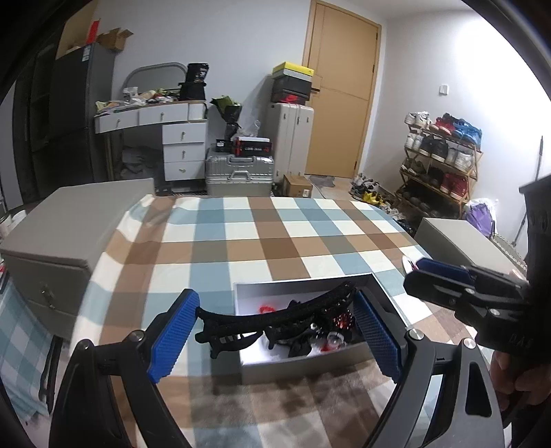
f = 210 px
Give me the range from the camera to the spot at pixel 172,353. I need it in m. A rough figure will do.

Roughly 0.07 m.

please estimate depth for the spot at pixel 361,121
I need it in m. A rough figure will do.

Roughly 2.06 m.

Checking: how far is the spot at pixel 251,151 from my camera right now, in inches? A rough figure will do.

Roughly 54 in.

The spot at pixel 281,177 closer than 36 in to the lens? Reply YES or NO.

NO.

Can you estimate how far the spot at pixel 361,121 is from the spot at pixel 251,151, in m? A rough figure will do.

Roughly 1.55 m.

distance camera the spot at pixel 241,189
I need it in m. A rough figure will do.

Roughly 1.45 m.

